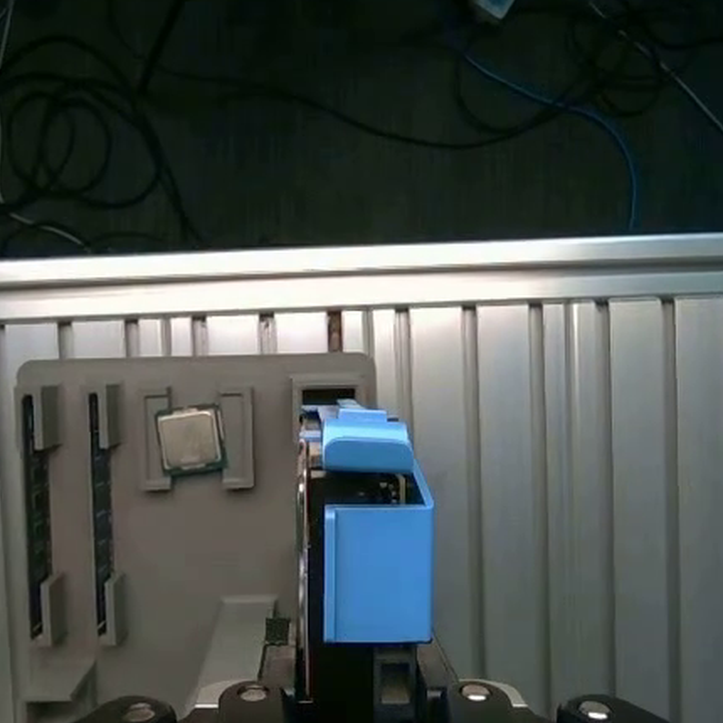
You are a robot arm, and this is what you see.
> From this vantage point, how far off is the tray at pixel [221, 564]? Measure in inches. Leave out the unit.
15.3
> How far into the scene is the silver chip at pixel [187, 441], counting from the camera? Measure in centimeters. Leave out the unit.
37.4
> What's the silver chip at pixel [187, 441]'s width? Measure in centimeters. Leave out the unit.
3.6
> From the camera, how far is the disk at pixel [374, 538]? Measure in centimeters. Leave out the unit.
11.4
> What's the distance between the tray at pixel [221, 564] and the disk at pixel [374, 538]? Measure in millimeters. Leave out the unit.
293
